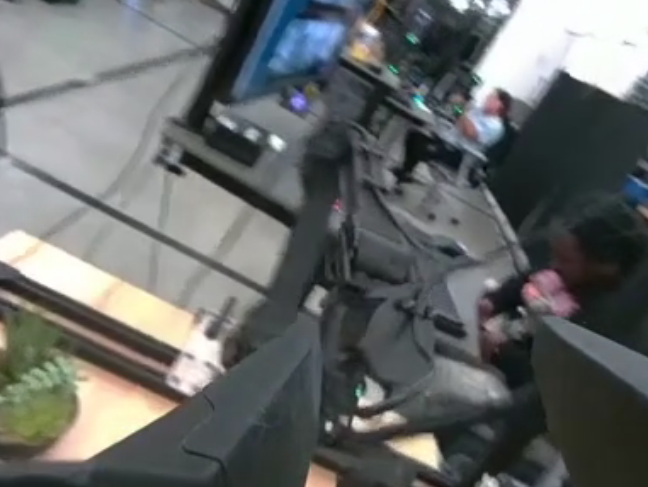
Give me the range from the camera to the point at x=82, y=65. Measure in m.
Approximately 4.12 m
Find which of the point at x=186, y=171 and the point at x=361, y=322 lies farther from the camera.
The point at x=186, y=171
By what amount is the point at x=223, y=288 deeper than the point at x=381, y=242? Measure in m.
Approximately 2.15 m
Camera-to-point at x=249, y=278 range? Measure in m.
Approximately 2.85 m
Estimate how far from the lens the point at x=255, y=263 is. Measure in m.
Approximately 3.02 m
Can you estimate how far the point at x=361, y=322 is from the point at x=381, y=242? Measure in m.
Approximately 0.10 m
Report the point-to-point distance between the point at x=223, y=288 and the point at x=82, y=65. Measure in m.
Approximately 2.44 m
